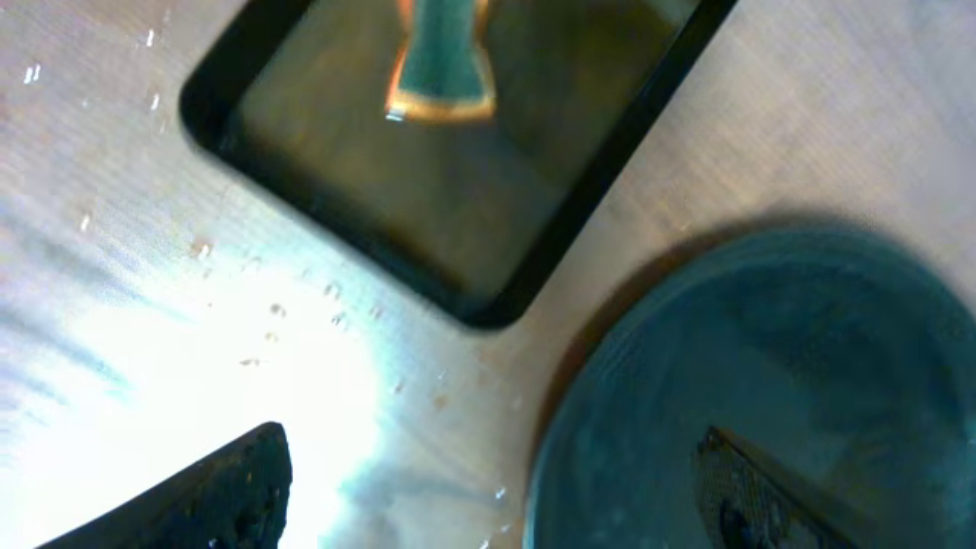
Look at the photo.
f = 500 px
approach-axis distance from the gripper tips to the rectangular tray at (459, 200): 7.8in.
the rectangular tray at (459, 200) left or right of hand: Left.
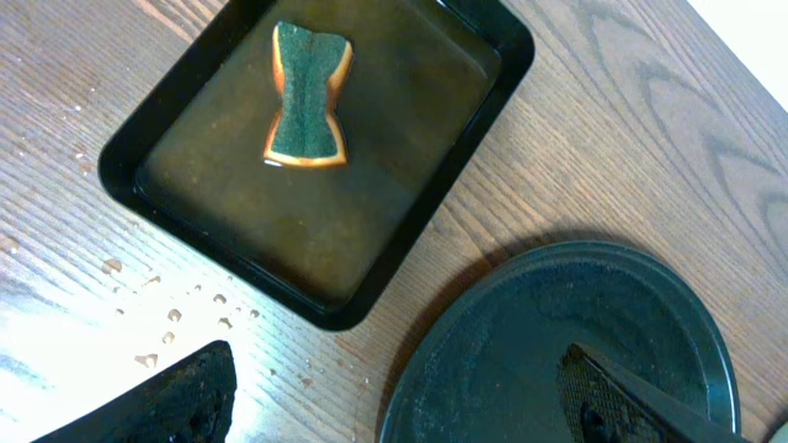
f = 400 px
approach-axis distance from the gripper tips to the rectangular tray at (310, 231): 7.5in.
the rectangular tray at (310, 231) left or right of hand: Left.
